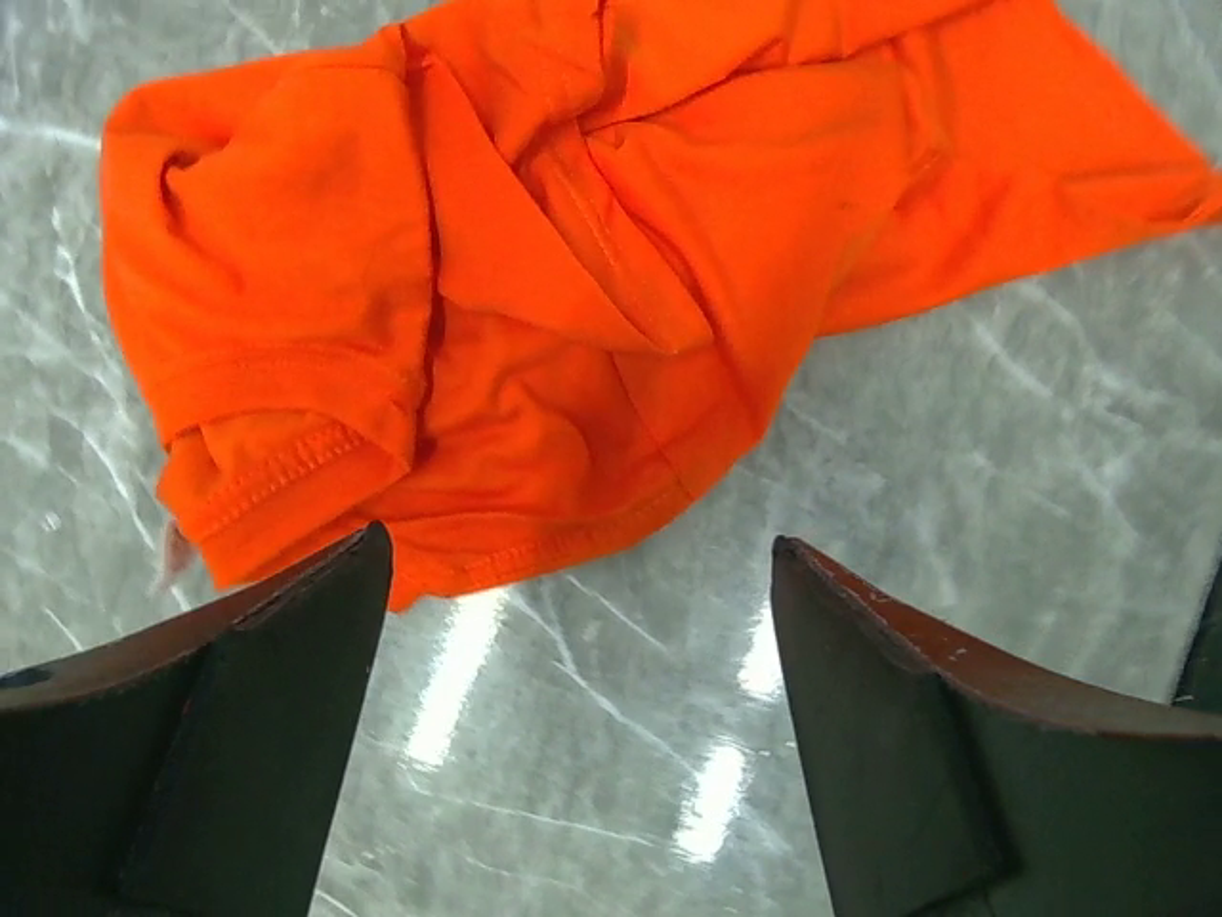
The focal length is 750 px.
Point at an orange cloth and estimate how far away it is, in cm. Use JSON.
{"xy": [575, 249], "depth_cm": 24.7}
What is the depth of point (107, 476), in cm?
29.0
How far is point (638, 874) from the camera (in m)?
0.28
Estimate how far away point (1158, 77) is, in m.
0.29
